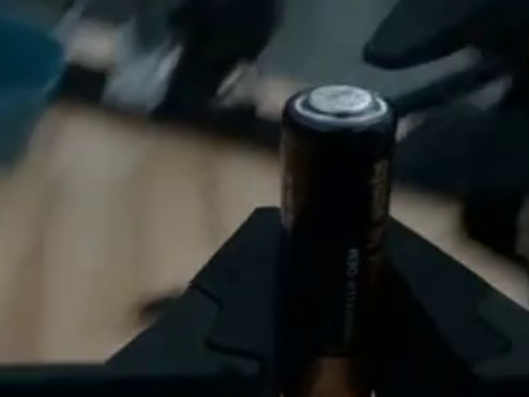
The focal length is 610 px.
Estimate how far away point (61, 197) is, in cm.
48.2
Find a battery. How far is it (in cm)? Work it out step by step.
Location: (341, 123)
Endpoints: (279, 255), (379, 258)
Apparent size = sqrt((379 - 279)^2 + (258 - 255)^2) = 100 px
Physical size: about 1.3 cm
Depth = focal length * physical size / apparent size = 610 * 1.3 / 100 = 7.9 cm
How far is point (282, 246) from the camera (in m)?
0.08
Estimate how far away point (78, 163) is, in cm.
52.7
